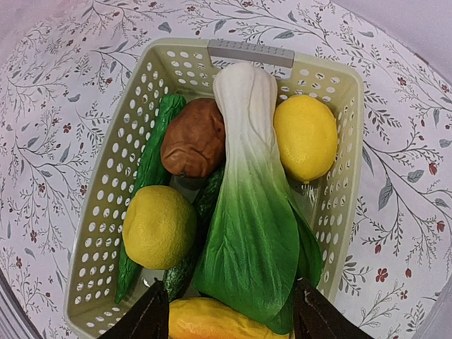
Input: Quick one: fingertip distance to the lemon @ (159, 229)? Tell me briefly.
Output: approx 93 mm
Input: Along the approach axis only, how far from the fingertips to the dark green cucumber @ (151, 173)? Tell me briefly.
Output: 145 mm more.
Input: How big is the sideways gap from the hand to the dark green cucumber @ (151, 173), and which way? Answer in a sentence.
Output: My estimate is 76 mm to the left.
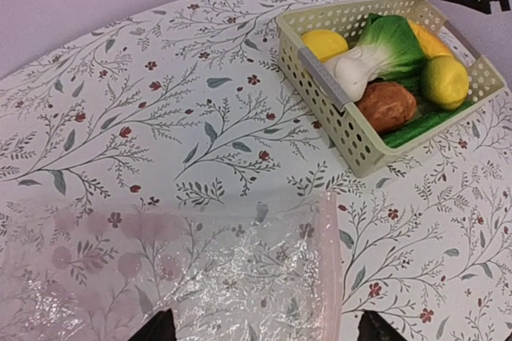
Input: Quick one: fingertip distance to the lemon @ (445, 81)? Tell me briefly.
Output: approx 361 mm
